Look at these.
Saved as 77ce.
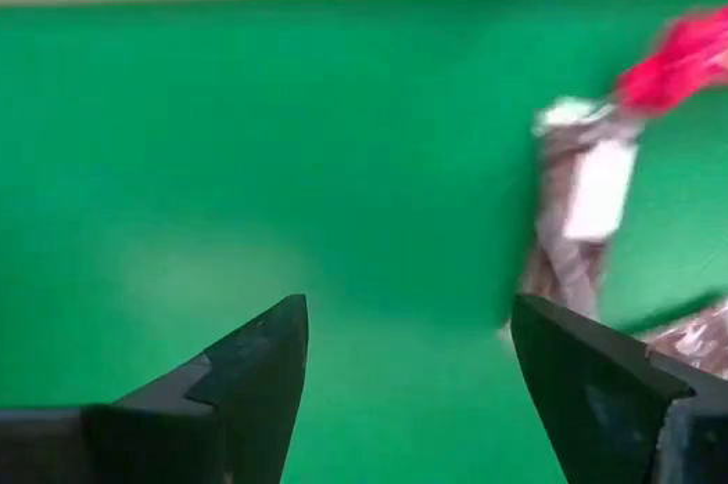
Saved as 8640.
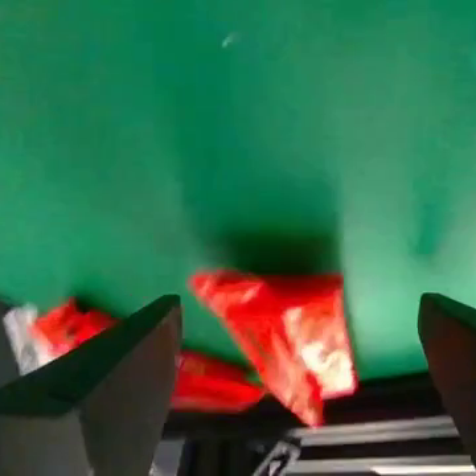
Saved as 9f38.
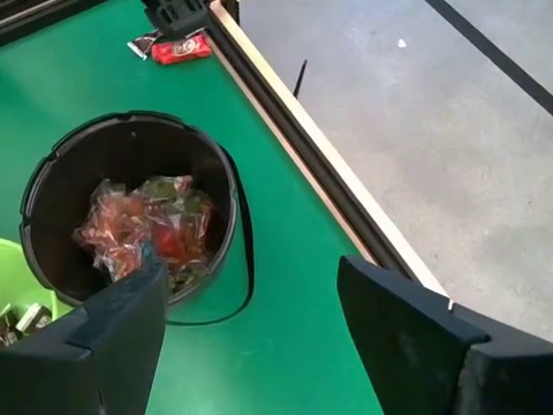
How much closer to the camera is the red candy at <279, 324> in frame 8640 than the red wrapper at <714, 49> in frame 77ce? 4.2 centimetres
